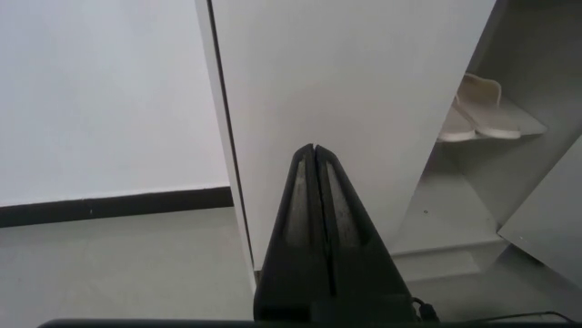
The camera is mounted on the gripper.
Prompt: Pick the nearer of the point at <151, 240> and the white slippers at <473, 108>.
Response: That's the white slippers at <473, 108>.

Prompt: which is deeper the point at <333, 117> or the point at <177, 205>
Response: The point at <177, 205>, it's more distant.

Prompt: Find the distance between the point at <195, 161> and the camera. Roughly is fine.
Response: I'd say 74 cm.

Prompt: Is the point at <130, 91> at less than 29 cm from the camera?
Response: no

Prompt: Tell me the distance between the camera and the point at <312, 131>. Roughly is fine.
Response: It's about 34 cm away.

Prompt: From the camera, how far is the point at <168, 259>? Roughly is fine.
Response: I'd estimate 73 cm.

Prompt: How far is the white slippers at <473, 108> located from the point at <151, 240>? Roughly is fine.
Response: About 78 cm, straight-line.

